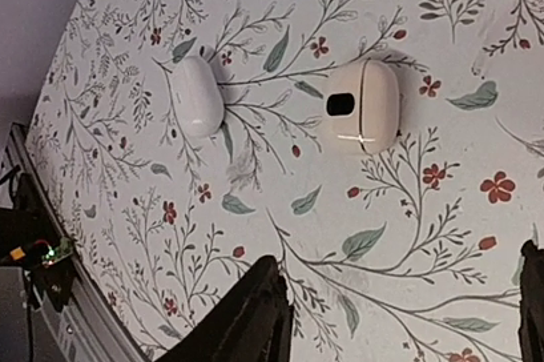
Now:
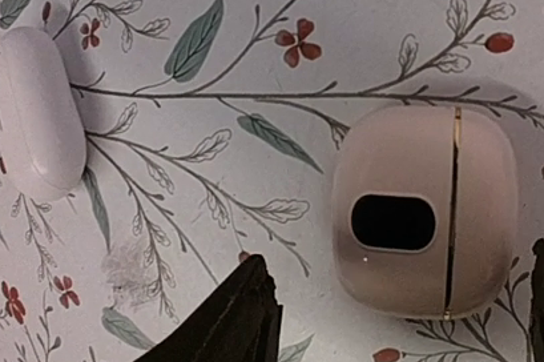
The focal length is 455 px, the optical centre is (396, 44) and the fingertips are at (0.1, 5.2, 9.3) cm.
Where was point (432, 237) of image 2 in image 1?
[354, 108]
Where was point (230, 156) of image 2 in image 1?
[291, 101]
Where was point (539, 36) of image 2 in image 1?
[417, 29]
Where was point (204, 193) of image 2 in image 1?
[278, 121]
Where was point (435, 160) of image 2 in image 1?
[355, 77]
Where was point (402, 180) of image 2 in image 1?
[344, 87]
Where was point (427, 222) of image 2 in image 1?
[352, 102]
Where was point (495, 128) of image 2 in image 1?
[385, 67]
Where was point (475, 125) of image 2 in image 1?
[373, 64]
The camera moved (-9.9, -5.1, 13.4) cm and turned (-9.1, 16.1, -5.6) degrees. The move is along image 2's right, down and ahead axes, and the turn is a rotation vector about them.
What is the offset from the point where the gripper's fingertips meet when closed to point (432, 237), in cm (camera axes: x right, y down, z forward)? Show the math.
Match in image 1: (354, 108)
Lens distortion: large, but it has little effect on this depth
Corrected for the turn = (354, 108) rotated by (9.1, -16.1, 5.6) degrees = (216, 26)
Disparity in x = 216 - 432 = -216 px
Pixels from centre = 216 - 396 = -180 px
Depth = (focal length * move right - pixels from centre * move ahead) / disparity = (455 * (-9.9) - (-180) * 13.4) / (-216) = (-4504.5 - (-2412)) / (-216) = -2092.5 / (-216) = 9.7 cm
Right of the camera ~ 0.8 cm
Down from the camera ~ 4.4 cm
From the fingertips = (right, down, depth) - fingertips = (0.8, 4.4, 9.7) - (0.1, 5.2, 9.3) = (0.7, -0.8, 0.4) cm
Would closing now pinch that exact spot? maybe
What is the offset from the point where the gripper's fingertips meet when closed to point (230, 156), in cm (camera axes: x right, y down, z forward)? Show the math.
Match in image 1: (291, 101)
Lens distortion: large, but it has little effect on this depth
Corrected for the turn = (291, 101) rotated by (9.1, -16.1, 5.6) degrees = (142, 12)
Disparity in y = 12 - 156 = -144 px
Pixels from centre = 12 - 44 = -32 px
Depth = (focal length * move down - pixels from centre * move ahead) / disparity = (455 * (-5.1) - (-32) * 13.4) / (-144) = (-2320.5 - (-428.8)) / (-144) = -1891.7 / (-144) = 13.1 cm
Right of the camera ~ -5.1 cm
Down from the camera ~ 3.5 cm
From the fingertips = (right, down, depth) - fingertips = (-5.1, 3.5, 13.1) - (0.1, 5.2, 9.3) = (-5.2, -1.7, 3.8) cm
Would closing now pinch that exact spot? no
